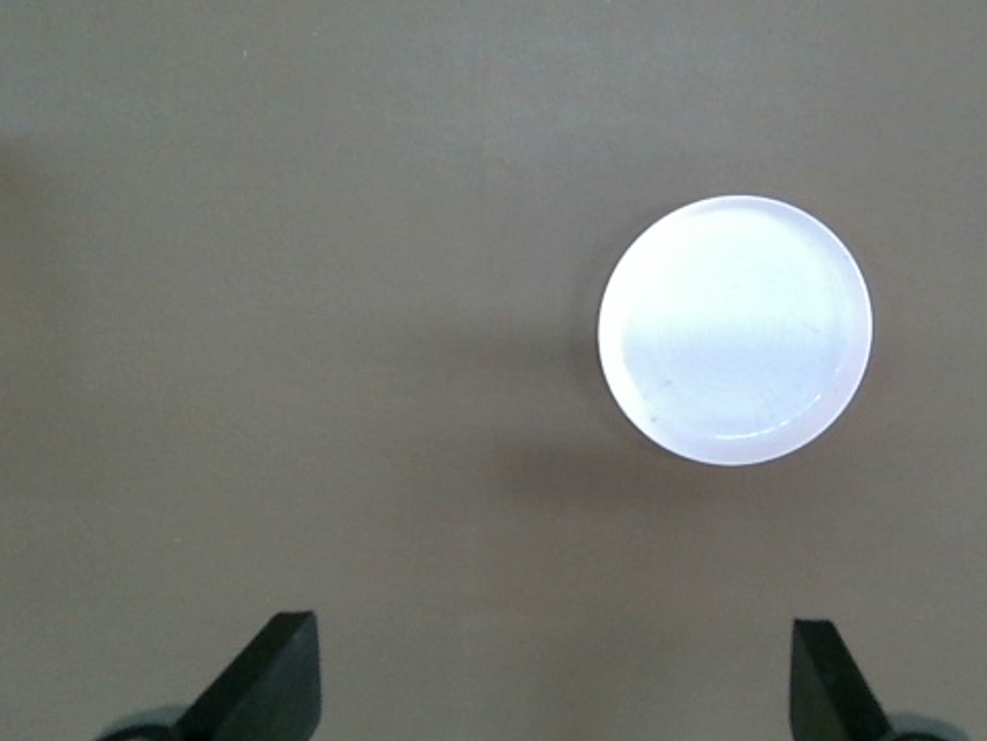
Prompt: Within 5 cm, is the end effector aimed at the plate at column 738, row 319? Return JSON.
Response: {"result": false}

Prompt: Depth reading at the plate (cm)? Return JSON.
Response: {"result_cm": 56.2}

